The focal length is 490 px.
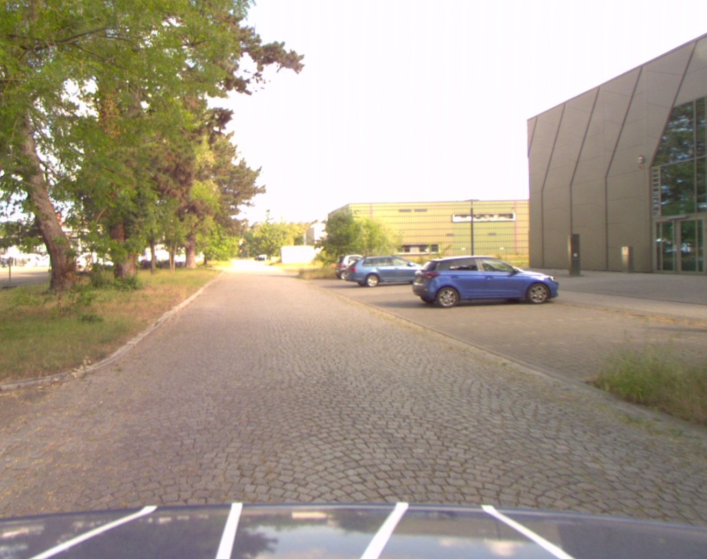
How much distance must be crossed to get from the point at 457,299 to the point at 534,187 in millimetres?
22594

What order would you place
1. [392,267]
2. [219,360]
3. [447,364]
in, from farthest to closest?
[392,267] → [447,364] → [219,360]

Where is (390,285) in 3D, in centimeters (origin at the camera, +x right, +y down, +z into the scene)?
(150, 26, 2634)

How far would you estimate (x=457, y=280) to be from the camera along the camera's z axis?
50.3 ft

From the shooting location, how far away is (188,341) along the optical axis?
953 centimetres

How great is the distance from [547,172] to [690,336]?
24876 mm

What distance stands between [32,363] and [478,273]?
40.5 feet

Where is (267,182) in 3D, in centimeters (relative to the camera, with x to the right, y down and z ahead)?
(-888, -960, 4742)

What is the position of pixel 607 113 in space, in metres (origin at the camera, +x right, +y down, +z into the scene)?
(12.50, -8.67, 28.87)

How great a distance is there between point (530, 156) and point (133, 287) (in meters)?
28.4

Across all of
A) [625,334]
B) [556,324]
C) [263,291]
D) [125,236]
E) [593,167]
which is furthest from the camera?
[593,167]

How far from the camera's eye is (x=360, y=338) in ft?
33.0

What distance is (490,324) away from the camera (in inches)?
507

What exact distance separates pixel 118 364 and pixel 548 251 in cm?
3136

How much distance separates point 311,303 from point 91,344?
975 centimetres

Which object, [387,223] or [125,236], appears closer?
[125,236]

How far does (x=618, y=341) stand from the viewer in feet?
35.2

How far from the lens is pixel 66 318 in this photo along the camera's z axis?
36.7ft

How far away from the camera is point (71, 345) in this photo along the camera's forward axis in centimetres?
753

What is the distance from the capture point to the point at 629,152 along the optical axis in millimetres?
27641

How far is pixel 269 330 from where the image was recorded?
11.0 meters

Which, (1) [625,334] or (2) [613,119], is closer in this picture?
(1) [625,334]

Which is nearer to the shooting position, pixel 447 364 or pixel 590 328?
pixel 447 364
